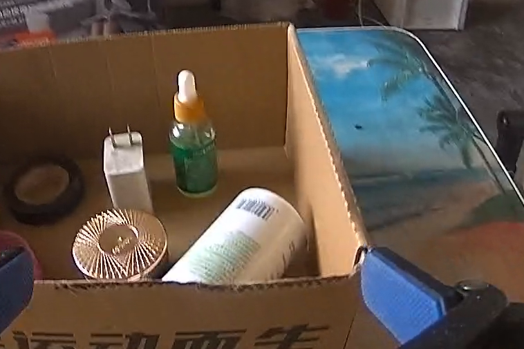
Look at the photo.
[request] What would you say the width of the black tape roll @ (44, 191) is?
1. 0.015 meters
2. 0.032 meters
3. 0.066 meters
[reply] 3
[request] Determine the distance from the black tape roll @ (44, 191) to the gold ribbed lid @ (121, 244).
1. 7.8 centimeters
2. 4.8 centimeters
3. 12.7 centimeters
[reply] 3
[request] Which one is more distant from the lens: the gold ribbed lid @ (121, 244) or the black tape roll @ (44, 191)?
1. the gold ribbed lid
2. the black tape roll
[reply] 2
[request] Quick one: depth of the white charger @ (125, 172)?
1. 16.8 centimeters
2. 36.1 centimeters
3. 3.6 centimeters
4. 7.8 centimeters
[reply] 2
